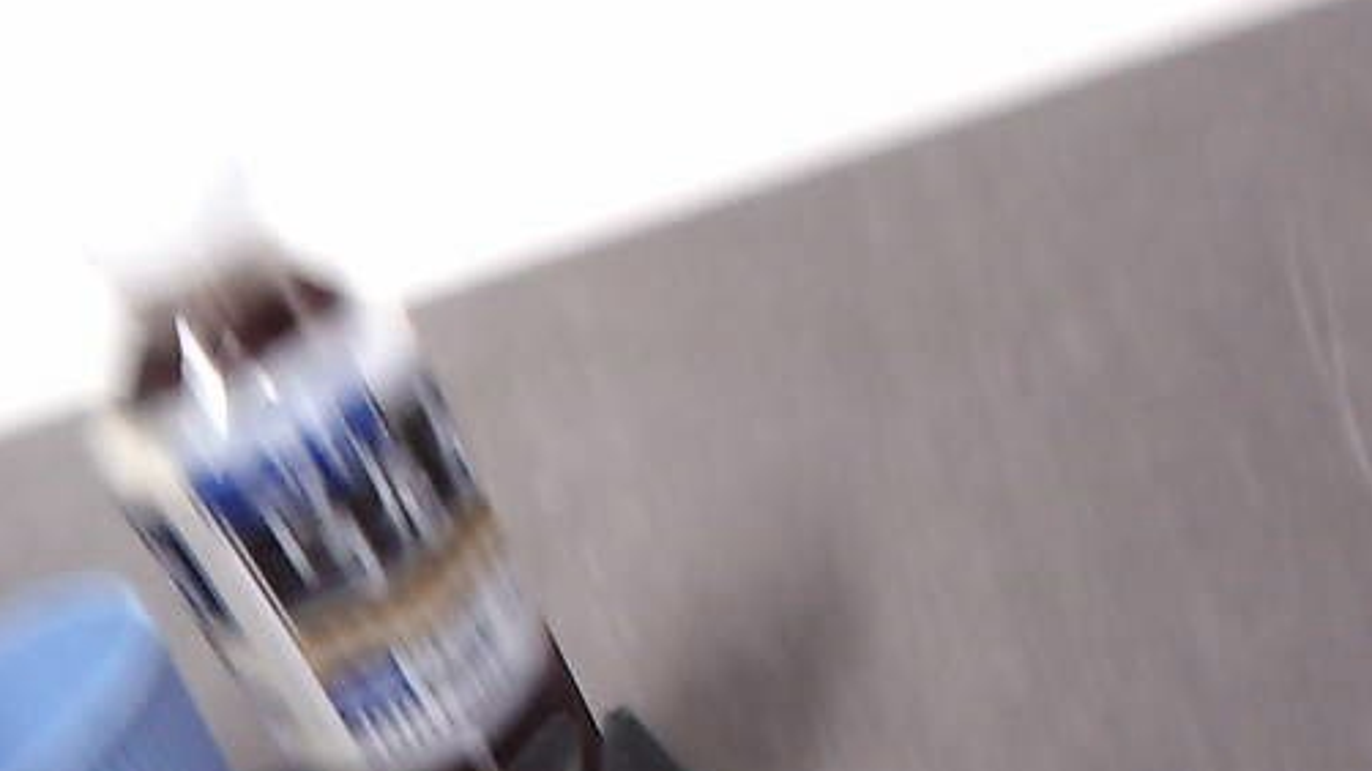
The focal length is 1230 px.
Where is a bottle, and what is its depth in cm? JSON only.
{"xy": [280, 455], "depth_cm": 20.2}
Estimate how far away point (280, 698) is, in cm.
22.8
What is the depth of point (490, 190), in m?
0.72
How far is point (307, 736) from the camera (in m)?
0.23
